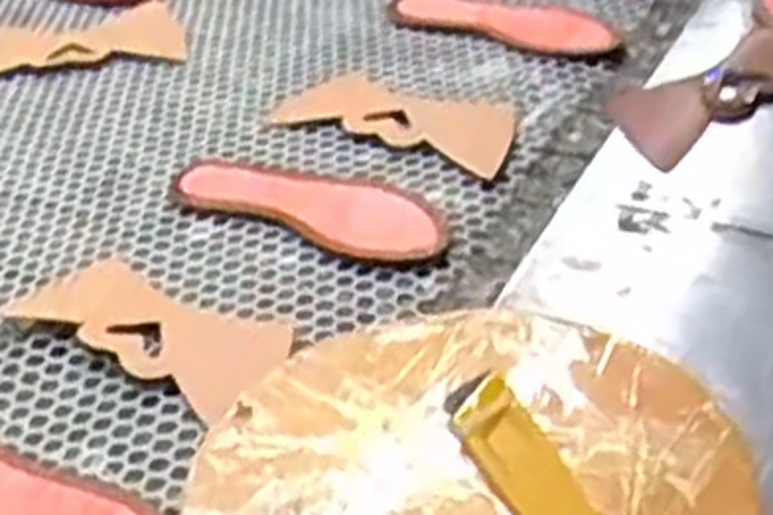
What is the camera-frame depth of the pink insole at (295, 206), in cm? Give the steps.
Edges: (173, 185), (448, 236)
Real size across the view ≈ 20.2 cm
Apparent size = √((448 − 173)² + (236 − 185)²) = 280 px
Focal length ≈ 1180 px
Depth = focal length × real size / apparent size = 1180 × 20.2 / 280 = 85.1 cm
